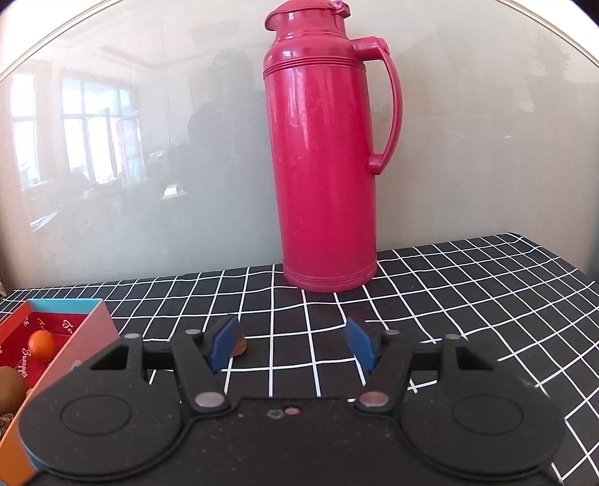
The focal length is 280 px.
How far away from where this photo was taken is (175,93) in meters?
0.358

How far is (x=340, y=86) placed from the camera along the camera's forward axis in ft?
0.865

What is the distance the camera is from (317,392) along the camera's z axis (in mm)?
205

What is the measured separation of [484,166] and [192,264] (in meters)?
0.566

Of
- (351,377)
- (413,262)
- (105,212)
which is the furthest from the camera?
(105,212)

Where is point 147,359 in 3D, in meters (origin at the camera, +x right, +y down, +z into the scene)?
(-0.049, 0.035, 0.079)

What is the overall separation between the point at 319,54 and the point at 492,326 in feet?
1.143

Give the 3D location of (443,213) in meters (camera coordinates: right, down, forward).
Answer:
(0.266, -0.071, 0.446)

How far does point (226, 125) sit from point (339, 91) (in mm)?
195

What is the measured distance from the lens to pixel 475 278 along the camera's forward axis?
32.9 cm

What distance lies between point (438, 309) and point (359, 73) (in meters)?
0.287

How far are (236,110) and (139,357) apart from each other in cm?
39.6

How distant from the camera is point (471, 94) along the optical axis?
36.6 centimetres

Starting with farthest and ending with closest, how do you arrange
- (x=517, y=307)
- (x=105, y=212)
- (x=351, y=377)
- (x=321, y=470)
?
(x=105, y=212)
(x=517, y=307)
(x=351, y=377)
(x=321, y=470)

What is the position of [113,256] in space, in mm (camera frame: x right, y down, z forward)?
(-345, 6, 452)

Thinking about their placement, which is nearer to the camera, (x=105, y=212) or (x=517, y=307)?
(x=517, y=307)

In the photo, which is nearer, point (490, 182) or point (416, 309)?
point (416, 309)

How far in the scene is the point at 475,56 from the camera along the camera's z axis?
335 mm

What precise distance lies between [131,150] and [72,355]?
13.48 inches

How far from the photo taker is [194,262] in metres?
0.462

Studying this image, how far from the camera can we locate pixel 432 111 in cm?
38.1

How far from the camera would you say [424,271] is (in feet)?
1.197
